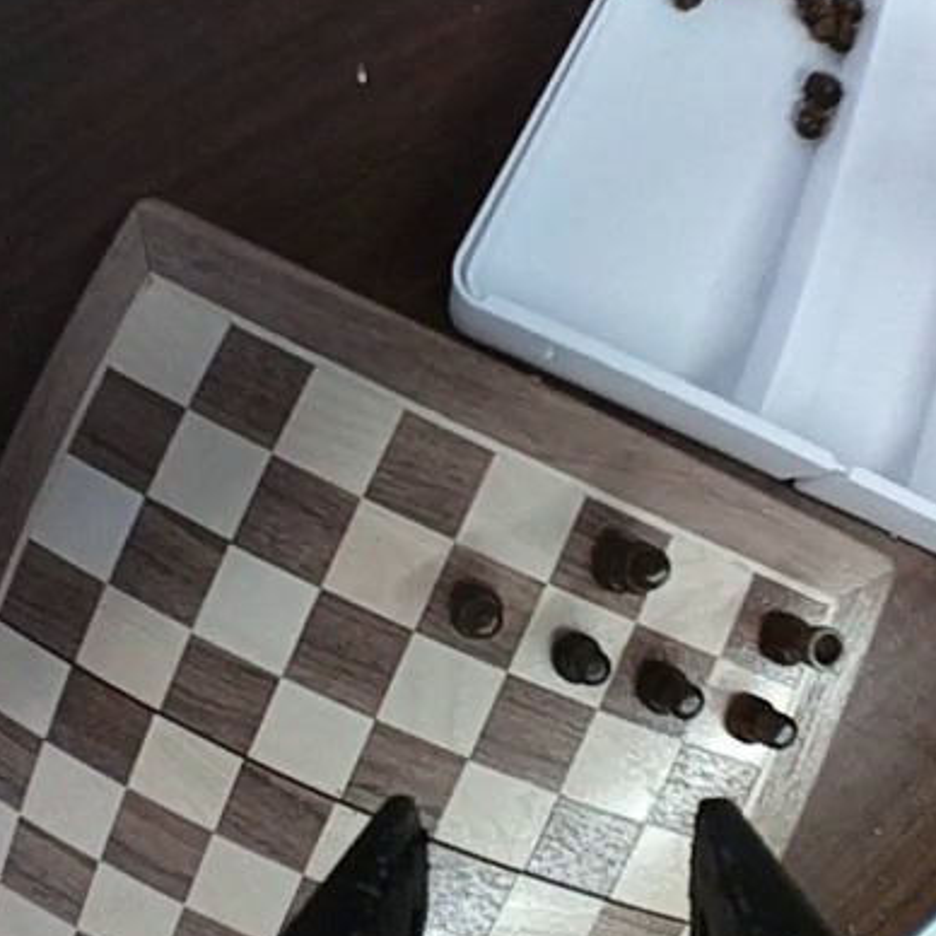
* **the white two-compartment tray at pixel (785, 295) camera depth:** 28 cm.
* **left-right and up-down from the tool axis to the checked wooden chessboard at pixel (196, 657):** Left by 11 cm and down by 7 cm.
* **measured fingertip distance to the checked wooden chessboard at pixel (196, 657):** 17 cm.
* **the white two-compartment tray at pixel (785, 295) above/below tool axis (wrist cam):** Up by 1 cm.
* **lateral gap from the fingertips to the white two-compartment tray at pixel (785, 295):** Right by 8 cm.
